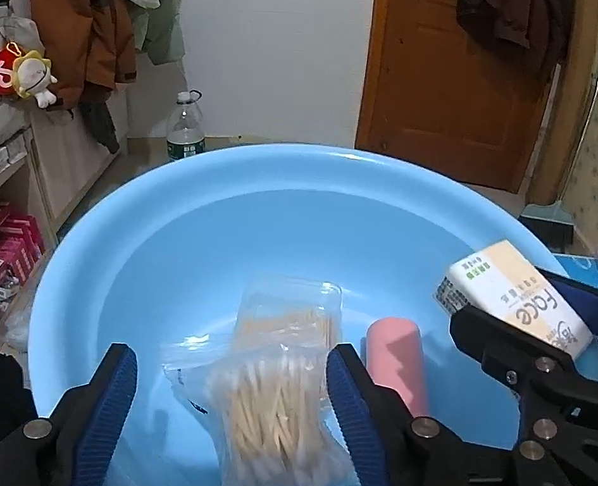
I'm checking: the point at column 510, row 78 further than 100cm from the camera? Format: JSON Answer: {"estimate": true}
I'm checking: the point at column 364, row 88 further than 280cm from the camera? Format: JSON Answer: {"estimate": false}
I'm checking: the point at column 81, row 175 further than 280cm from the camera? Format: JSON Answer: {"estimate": false}
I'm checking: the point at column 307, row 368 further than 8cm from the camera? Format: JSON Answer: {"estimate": true}
